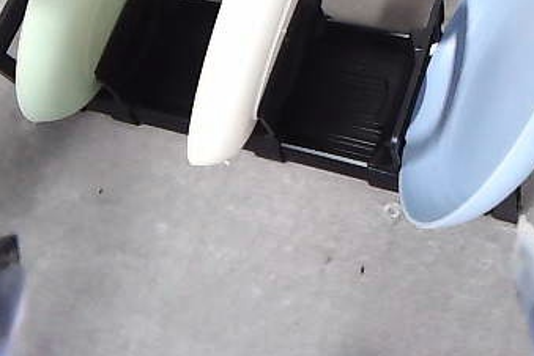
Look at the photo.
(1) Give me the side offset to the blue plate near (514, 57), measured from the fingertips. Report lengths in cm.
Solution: Roughly 13.9 cm to the right.
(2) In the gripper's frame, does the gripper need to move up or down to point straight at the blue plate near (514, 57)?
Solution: The gripper should go down.
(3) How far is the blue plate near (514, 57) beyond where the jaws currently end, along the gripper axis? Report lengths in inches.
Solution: The blue plate near (514, 57): 11.1 in.
